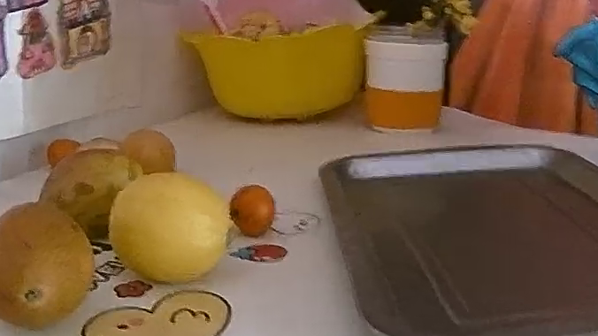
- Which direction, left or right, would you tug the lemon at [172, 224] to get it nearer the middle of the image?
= right
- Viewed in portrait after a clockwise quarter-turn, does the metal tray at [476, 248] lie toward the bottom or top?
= bottom
